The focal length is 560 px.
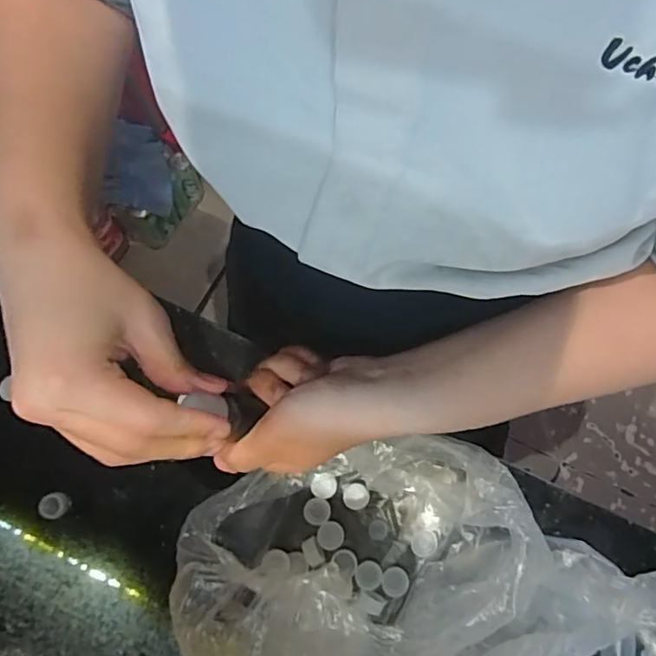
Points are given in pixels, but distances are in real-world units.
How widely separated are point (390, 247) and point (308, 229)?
0.047 m

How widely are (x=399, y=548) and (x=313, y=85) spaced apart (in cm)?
44.4

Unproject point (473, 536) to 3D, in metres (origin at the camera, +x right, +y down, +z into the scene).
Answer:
(0.138, 0.195, 0.511)

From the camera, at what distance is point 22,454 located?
62.4 cm

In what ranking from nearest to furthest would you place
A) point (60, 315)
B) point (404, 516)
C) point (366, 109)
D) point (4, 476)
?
point (366, 109) → point (60, 315) → point (404, 516) → point (4, 476)

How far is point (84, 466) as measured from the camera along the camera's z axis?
0.622 metres

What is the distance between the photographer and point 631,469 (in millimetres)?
1327

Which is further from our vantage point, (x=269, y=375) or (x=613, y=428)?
(x=613, y=428)

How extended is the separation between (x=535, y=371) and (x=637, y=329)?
0.235 feet

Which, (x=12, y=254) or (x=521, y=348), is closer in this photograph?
(x=12, y=254)

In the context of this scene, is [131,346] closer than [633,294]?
Yes

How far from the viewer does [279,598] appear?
0.391 metres

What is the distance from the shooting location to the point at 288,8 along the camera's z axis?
0.754ft

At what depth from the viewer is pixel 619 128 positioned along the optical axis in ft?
0.654

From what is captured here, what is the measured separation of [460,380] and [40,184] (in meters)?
0.256

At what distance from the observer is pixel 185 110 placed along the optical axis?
1.033ft

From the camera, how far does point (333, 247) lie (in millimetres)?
309

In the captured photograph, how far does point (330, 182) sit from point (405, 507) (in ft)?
1.231

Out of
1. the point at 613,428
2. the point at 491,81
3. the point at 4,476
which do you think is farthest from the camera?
the point at 613,428

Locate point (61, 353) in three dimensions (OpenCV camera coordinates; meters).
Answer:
(-0.122, 0.012, 0.275)

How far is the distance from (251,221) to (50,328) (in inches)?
4.69

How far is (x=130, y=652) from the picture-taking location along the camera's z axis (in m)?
0.549

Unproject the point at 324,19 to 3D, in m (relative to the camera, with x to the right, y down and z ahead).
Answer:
(0.000, -0.125, 0.226)
